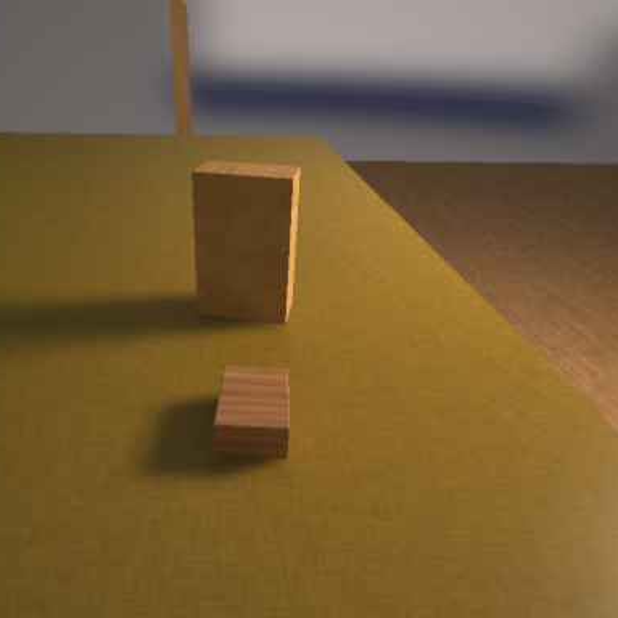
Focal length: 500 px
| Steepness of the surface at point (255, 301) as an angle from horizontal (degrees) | 90 |
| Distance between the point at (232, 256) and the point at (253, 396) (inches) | 7 |
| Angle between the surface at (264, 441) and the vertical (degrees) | 0 |
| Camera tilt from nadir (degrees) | 62 |
